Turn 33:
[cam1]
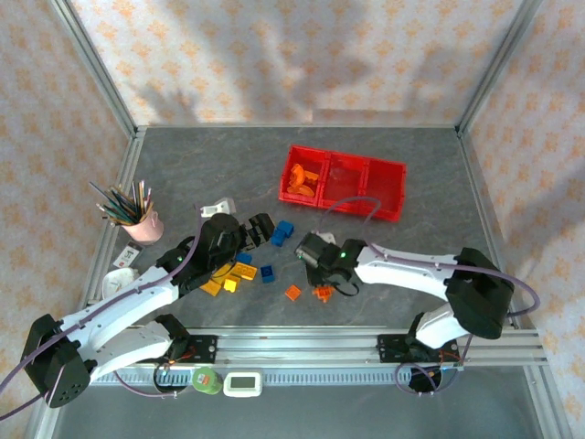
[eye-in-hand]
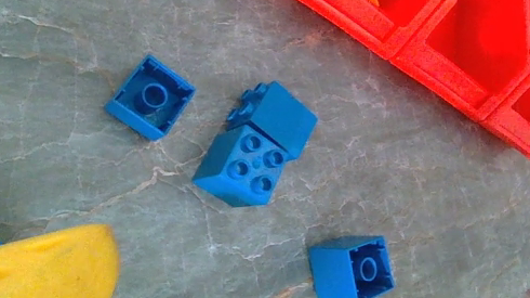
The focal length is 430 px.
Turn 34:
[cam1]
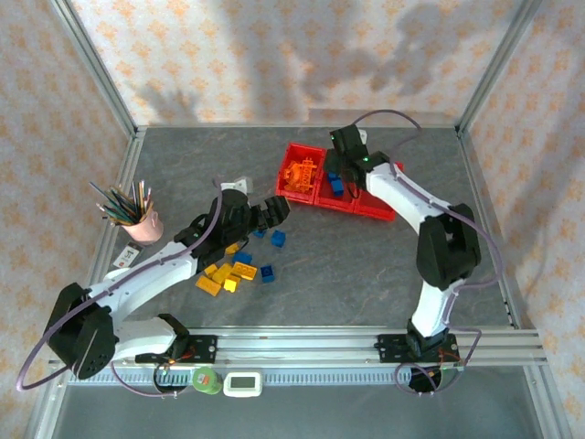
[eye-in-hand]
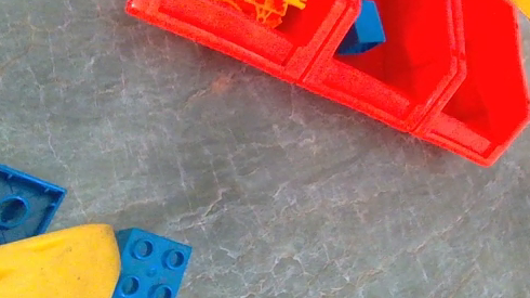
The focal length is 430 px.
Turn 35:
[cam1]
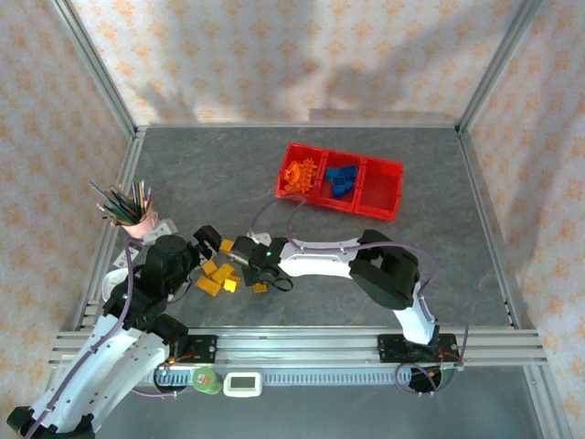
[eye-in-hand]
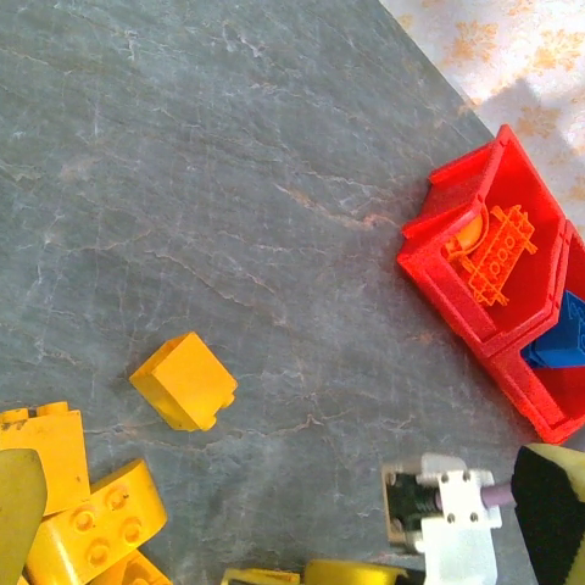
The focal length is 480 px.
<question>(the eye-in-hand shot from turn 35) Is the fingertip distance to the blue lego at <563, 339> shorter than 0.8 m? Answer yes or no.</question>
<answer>Yes</answer>
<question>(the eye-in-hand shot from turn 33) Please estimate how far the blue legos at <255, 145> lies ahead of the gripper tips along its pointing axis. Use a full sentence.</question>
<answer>The along-axis distance from the fingertips to the blue legos at <255, 145> works out to 0.124 m.</answer>
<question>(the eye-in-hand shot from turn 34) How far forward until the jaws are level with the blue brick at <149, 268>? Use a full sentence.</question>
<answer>Only counting the approach direction, the blue brick at <149, 268> is forward of the fingertip plane by 0.069 m.</answer>
